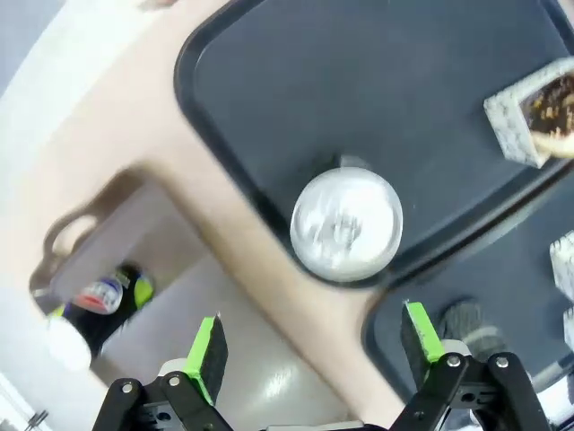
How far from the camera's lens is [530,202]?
9.24 inches

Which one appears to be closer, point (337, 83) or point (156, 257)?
point (337, 83)

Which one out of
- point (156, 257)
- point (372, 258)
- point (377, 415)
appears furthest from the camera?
point (377, 415)

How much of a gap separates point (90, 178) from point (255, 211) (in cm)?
17.7

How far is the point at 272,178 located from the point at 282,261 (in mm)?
75

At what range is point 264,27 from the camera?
0.223m

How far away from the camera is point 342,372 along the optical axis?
1.045 feet

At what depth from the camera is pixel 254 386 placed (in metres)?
0.339

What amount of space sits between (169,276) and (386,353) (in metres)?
0.232

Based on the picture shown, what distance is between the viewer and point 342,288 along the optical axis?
0.939 feet

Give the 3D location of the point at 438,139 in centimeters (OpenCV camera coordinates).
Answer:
(11.9, -6.4, 23.2)

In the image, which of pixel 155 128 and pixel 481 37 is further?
pixel 155 128

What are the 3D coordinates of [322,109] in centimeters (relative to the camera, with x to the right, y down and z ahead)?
(2.7, -8.4, 23.8)

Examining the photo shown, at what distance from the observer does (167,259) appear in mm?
298

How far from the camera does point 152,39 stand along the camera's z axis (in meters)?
0.235

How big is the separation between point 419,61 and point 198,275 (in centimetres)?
26.7

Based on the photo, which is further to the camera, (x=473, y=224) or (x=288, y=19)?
(x=473, y=224)

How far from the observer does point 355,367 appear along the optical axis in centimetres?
31.5

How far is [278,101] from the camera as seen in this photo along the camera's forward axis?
24.1cm

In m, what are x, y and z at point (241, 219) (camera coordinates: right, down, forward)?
(-0.039, -0.001, 0.278)

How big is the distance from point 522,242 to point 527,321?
10.1cm

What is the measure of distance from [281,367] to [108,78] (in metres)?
0.338

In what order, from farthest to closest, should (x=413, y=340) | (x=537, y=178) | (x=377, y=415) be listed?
(x=377, y=415), (x=537, y=178), (x=413, y=340)
